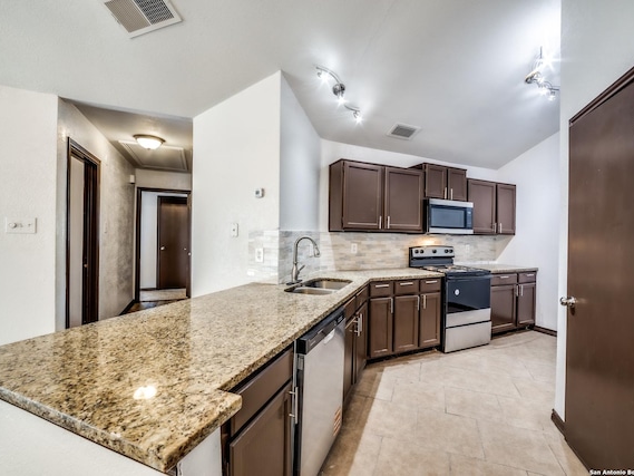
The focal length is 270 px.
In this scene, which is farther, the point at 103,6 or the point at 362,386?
the point at 362,386

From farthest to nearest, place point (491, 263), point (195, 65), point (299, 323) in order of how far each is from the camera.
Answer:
point (491, 263), point (195, 65), point (299, 323)

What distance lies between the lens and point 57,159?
7.51 ft

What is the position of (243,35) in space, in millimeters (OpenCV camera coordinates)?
(-483, -1353, 1845)

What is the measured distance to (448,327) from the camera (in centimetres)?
303

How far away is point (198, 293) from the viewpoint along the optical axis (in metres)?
2.60

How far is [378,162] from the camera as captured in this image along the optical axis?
3614mm

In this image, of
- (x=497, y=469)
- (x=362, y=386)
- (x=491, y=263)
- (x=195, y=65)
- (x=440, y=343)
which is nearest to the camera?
(x=497, y=469)

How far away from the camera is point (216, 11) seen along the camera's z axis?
1.68 meters

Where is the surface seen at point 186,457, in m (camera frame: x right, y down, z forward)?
(-0.29, 0.49, 0.63)

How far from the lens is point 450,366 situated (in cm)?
274

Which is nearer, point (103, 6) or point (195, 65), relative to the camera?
point (103, 6)

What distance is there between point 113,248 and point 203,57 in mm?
3179

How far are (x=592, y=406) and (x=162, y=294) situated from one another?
6.38m

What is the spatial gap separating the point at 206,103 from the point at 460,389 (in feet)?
11.0

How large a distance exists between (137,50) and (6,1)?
1.98 ft

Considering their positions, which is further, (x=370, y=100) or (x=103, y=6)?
(x=370, y=100)

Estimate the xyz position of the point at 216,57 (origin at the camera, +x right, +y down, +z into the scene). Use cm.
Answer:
(-71, -130, 199)

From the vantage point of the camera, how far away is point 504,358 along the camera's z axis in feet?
9.53

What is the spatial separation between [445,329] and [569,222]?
5.77 ft

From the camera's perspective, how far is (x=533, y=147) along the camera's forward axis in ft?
12.7

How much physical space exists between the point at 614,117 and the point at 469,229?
2350mm

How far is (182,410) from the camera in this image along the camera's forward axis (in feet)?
2.08
